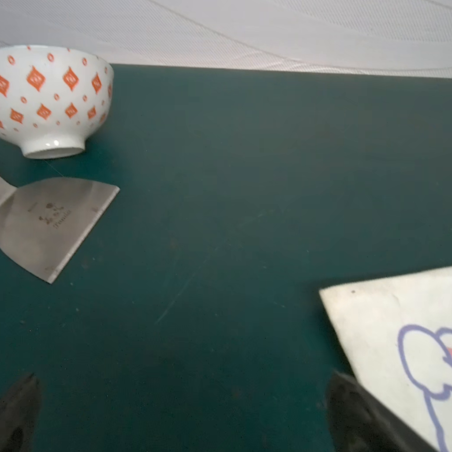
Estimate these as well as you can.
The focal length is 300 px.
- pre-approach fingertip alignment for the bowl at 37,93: Left: 100mm; up: 72mm.
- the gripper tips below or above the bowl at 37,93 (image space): Below.
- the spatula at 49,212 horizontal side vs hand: Left.
